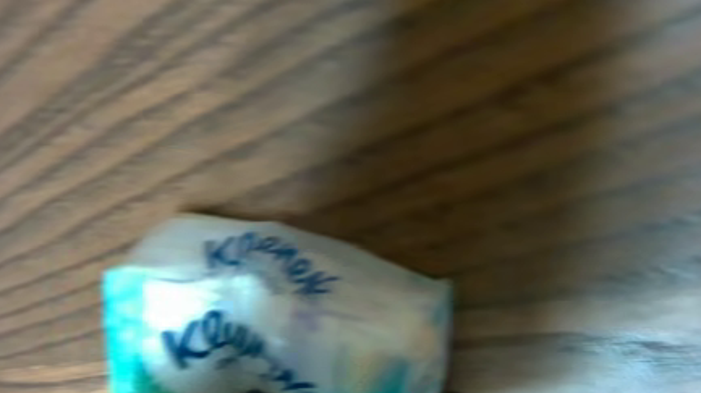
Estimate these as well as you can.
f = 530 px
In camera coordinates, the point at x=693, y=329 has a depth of 8.0cm.
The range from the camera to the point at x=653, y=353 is 8.3cm.
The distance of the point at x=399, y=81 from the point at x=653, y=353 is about 6.0cm.
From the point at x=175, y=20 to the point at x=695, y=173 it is 8.2cm.
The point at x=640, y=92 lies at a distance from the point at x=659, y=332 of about 3.8cm.
